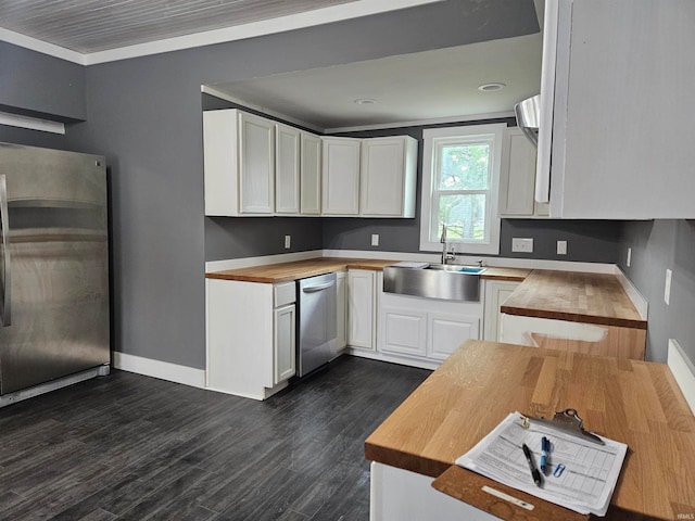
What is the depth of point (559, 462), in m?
0.847
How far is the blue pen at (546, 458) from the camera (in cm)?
88.4
